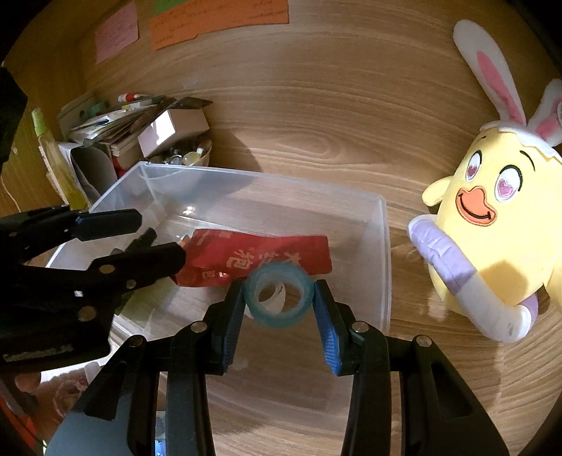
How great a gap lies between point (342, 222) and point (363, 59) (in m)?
0.168

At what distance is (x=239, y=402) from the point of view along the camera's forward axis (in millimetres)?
121

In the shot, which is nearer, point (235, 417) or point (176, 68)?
point (235, 417)

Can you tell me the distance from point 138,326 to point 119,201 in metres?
0.130

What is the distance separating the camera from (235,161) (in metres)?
0.298

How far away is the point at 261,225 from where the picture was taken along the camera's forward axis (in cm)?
21.7

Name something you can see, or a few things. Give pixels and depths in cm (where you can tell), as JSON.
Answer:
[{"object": "clear plastic bin", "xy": [385, 246]}, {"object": "blue tape roll", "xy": [279, 298]}, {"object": "yellow chick toy", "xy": [492, 228]}, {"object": "counter", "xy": [316, 140], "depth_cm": 23.8}]

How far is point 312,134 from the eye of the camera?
9.21 inches

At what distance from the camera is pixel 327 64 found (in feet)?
0.550

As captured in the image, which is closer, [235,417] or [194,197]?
[235,417]

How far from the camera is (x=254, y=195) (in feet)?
0.623

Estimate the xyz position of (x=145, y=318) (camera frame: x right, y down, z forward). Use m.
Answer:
(-0.122, 0.079, 0.163)

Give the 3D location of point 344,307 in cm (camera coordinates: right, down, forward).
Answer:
(3.1, 3.4, 9.2)

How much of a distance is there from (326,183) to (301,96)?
12.1 centimetres

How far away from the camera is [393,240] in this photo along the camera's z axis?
0.721ft

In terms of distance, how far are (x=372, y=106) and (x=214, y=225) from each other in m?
0.219

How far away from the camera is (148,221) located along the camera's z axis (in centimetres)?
23.1
